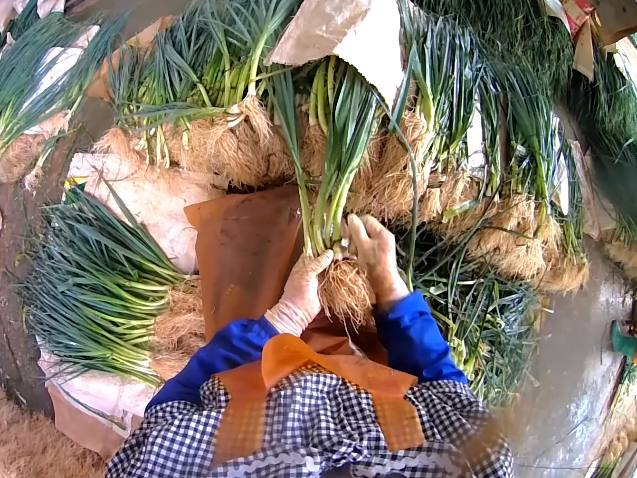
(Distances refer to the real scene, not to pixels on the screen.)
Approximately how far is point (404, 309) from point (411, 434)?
232 mm

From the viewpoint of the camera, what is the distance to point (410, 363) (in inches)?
16.68

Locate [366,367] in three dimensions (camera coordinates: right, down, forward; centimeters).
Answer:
(6.7, 16.7, 35.6)

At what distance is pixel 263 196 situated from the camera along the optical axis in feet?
1.83

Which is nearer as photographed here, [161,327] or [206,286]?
[206,286]

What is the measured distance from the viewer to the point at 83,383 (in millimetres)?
710

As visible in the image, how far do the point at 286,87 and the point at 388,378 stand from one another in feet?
1.69

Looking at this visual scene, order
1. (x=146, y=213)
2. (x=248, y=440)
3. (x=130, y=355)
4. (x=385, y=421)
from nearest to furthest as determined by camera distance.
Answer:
(x=248, y=440)
(x=385, y=421)
(x=130, y=355)
(x=146, y=213)

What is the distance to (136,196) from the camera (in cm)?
84.9

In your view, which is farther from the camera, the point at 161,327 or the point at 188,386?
the point at 161,327

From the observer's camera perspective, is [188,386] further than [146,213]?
No

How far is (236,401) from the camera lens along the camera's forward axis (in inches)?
9.98

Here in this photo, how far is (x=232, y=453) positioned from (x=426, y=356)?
0.33 meters

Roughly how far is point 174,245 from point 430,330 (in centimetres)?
77.1

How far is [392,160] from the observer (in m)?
0.55

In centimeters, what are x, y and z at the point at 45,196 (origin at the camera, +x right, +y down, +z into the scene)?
(-121.3, -20.9, 86.7)

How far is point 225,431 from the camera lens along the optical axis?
21.5cm

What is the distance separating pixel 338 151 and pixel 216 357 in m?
0.38

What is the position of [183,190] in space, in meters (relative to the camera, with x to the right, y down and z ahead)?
(-0.418, -0.156, 0.834)

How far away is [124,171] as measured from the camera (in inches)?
33.73

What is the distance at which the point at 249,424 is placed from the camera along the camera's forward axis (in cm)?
22.7

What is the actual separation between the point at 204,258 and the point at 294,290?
236 millimetres

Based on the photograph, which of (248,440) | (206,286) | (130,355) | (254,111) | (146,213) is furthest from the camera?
(146,213)
